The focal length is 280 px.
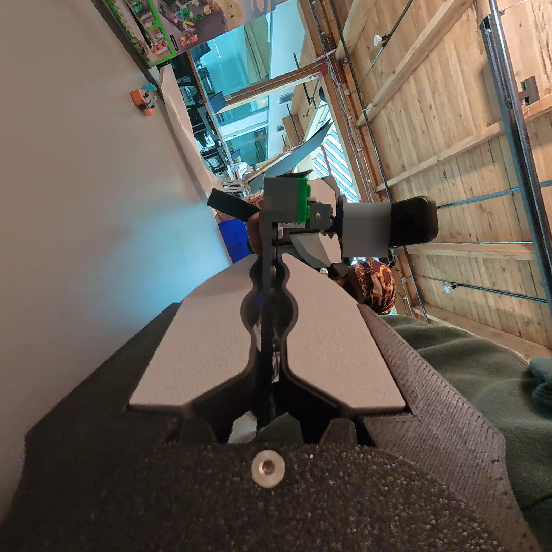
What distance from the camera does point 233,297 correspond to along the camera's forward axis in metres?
0.096

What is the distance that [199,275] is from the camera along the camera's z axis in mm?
363

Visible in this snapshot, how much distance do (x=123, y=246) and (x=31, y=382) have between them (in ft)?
0.384

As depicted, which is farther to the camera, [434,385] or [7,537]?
[434,385]

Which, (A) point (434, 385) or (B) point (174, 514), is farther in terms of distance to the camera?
(A) point (434, 385)

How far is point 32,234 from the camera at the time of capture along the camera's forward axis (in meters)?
0.120

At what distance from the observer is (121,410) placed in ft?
0.200

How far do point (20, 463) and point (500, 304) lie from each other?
15.357 feet

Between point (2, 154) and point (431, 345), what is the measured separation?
0.441 m

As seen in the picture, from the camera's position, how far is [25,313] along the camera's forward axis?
0.103 metres

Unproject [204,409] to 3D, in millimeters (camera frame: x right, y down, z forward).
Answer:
(-16, 31, 64)

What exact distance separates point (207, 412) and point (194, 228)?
15.83 inches

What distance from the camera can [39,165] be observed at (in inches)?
5.48

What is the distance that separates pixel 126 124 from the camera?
0.964ft

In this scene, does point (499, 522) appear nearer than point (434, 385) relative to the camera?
Yes

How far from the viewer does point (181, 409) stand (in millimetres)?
62

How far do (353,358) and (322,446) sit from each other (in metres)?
0.029

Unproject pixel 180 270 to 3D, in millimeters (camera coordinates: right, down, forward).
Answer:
(-101, -6, 292)

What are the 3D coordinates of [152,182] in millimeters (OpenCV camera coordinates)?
(-139, -105, 309)

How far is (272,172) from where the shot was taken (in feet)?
3.937
